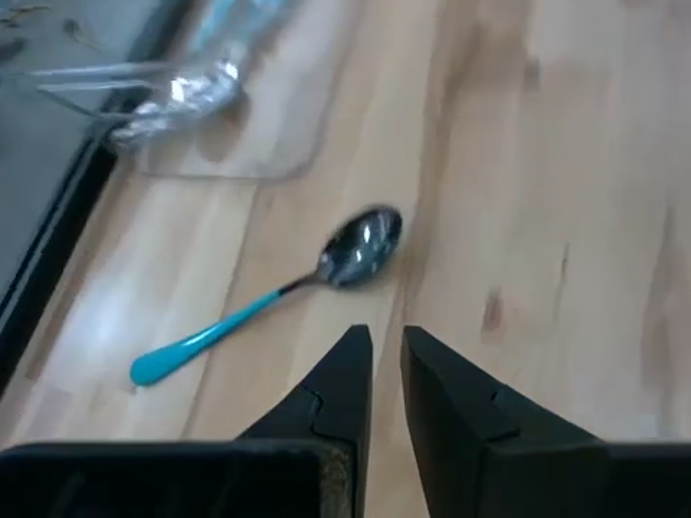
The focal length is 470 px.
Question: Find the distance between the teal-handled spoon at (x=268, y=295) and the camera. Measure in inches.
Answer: 9.8 inches

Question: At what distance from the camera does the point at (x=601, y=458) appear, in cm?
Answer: 3.6 centimetres

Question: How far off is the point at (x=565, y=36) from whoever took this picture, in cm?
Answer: 26.8 centimetres

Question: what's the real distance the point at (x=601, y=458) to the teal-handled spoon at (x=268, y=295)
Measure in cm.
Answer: 22.1 centimetres

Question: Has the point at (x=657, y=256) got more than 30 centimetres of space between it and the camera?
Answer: no

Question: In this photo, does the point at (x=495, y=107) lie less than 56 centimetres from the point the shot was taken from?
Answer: yes

